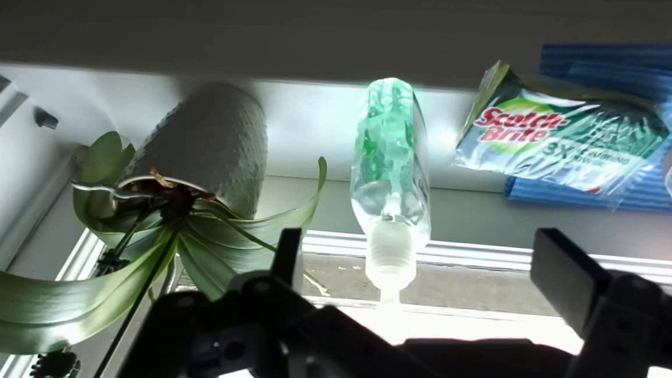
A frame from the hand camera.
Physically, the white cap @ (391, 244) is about 42 mm in length.
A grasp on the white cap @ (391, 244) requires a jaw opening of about 25 mm.
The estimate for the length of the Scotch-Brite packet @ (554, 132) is 126 mm.
